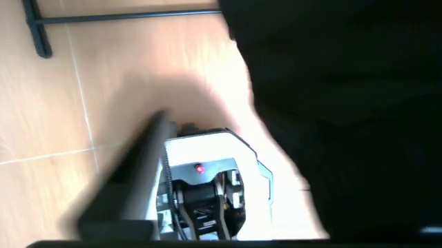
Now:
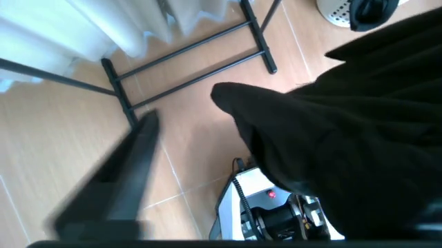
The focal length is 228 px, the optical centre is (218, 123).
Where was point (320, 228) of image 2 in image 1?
[237, 210]
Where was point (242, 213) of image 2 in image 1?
[161, 184]
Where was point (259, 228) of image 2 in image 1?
[176, 202]
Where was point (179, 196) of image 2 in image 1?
[88, 151]
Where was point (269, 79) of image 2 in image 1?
[228, 45]
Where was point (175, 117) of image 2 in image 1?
[104, 53]
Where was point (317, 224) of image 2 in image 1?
[235, 206]
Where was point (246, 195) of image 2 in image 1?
[171, 165]
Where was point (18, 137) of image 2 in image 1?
out of view
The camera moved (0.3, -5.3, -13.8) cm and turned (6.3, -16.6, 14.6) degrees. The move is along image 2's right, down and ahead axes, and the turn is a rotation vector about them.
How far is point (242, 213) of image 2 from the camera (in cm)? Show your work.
Same point in image 1: (161, 184)
Lens distortion: small
Without the rotation = (161, 184) rotated by (-6.3, 16.6, -14.6) degrees = (247, 215)
Shift in x = 247 - 242 = 5 px, too small to triangulate
Depth by eye ≈ 91.3 cm
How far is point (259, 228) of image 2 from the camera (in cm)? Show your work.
Same point in image 1: (176, 202)
Lens distortion: small
Without the rotation = (176, 202) rotated by (-6.3, 16.6, -14.6) degrees = (267, 231)
Shift in x = 267 - 259 = 8 px, too small to triangulate
Depth by eye ≈ 93.5 cm
